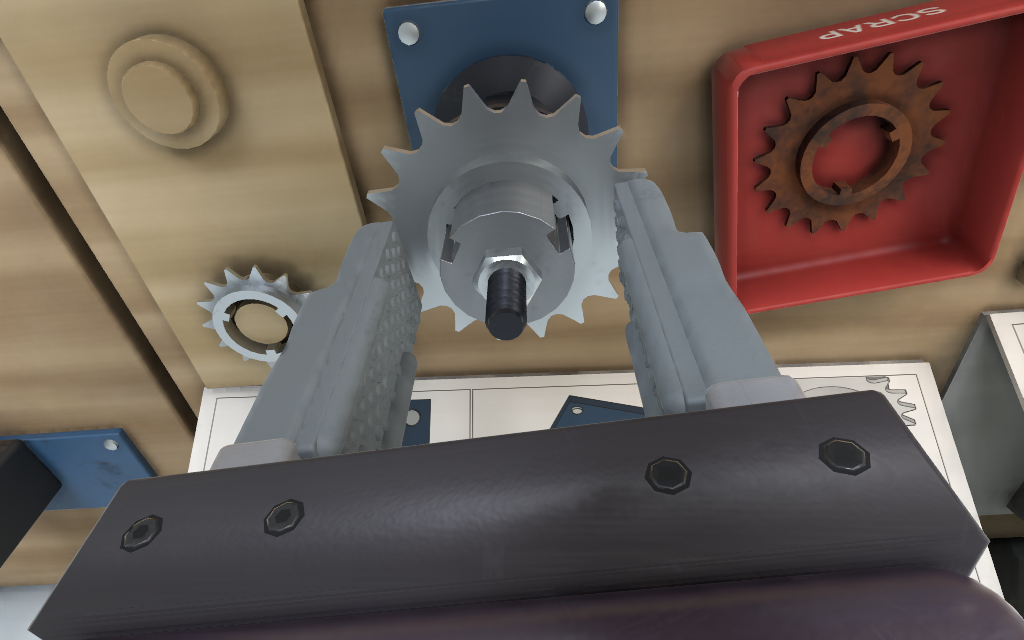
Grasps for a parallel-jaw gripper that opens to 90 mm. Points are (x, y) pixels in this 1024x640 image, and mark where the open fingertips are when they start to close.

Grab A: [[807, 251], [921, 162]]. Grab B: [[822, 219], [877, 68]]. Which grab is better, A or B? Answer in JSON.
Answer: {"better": "B", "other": "slips"}

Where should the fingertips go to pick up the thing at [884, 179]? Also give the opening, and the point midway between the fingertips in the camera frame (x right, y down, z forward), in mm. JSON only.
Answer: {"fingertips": [[786, 211], [914, 82]], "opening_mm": 67, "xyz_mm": [146, -74, 249]}

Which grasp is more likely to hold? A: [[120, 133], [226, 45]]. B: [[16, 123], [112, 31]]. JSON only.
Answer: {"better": "A", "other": "slips"}

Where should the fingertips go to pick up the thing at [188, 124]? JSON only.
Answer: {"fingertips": [[107, 10], [230, 161]]}

